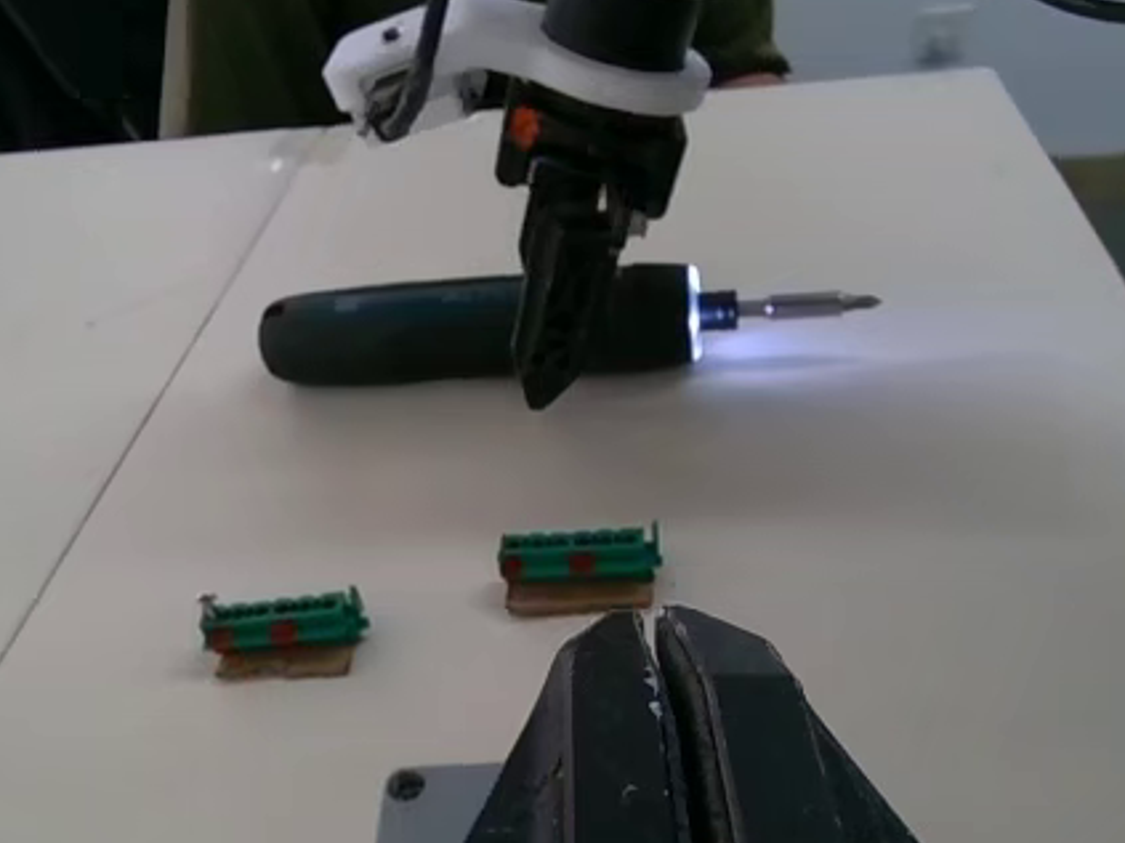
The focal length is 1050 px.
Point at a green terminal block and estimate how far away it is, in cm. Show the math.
Position in the image: (621, 554)
Opposite edges: (498, 563), (660, 551)
Span in the image = sqrt((660 - 498)^2 + (563 - 551)^2) = 162 px
Physical span ≈ 4.5 cm
Depth = focal length * physical span / span in the image = 1050 * 4.5 / 162 = 29.2 cm
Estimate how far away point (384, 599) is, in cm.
30.6
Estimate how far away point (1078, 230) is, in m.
0.408
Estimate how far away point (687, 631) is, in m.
0.082
